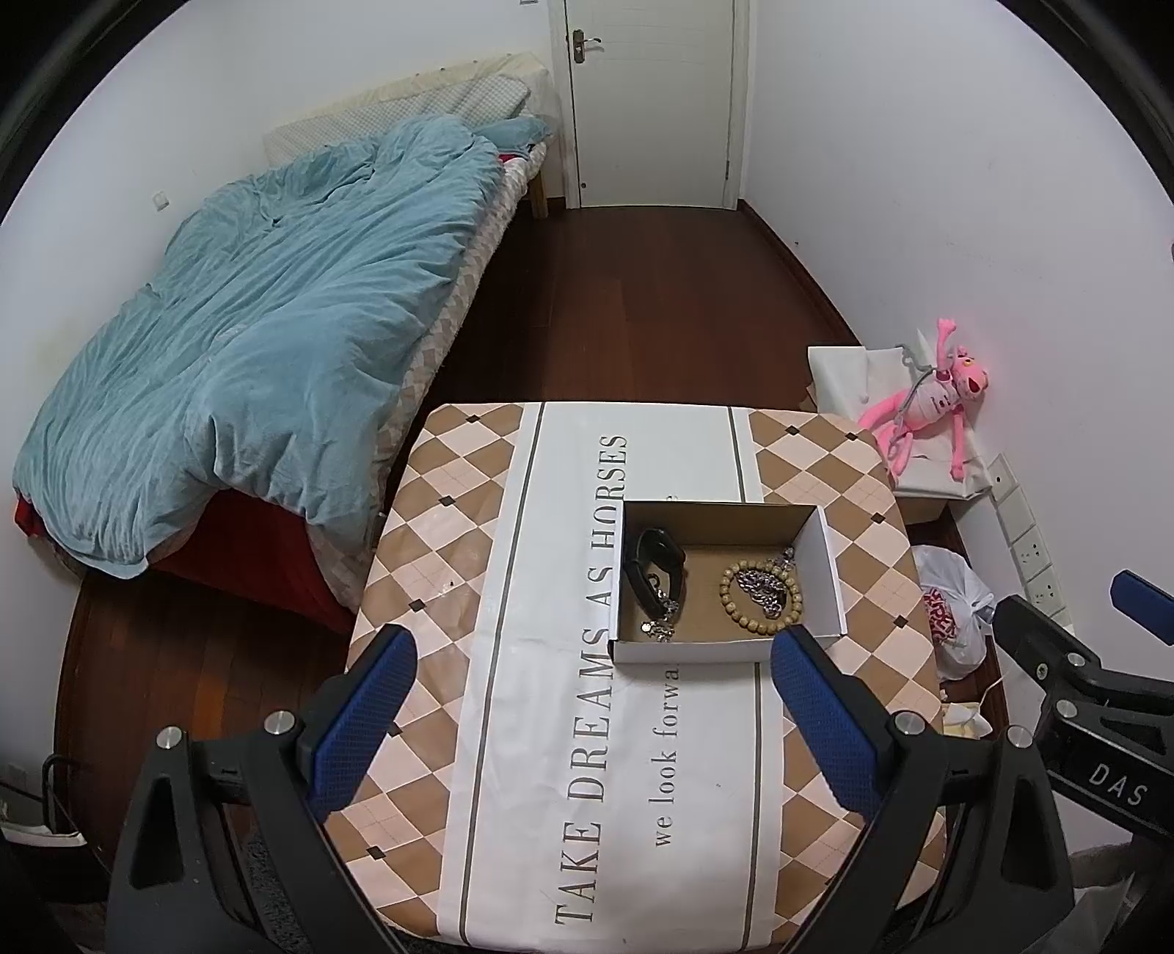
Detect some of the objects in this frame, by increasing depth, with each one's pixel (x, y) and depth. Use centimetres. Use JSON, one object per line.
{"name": "silver chain", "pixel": [662, 630], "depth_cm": 37.1}
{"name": "wooden bead bracelet", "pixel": [772, 585], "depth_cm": 38.1}
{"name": "silver chain", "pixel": [768, 591], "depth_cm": 38.2}
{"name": "black wristwatch", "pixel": [651, 547], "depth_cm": 39.6}
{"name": "white cardboard box", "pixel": [712, 536], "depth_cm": 39.9}
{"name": "pink plush toy", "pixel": [957, 379], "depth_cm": 66.6}
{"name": "white plastic bag", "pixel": [943, 570], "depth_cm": 68.5}
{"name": "pillow", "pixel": [516, 136], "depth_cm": 133.4}

